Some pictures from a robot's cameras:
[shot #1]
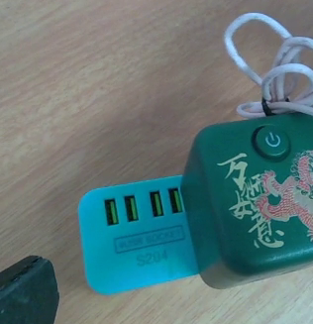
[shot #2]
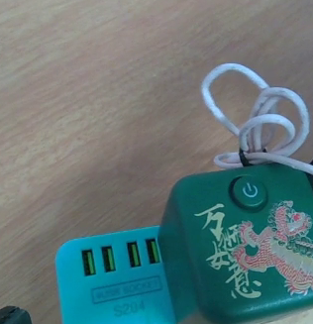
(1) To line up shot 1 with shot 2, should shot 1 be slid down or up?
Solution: down
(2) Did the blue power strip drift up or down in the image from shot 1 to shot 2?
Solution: down
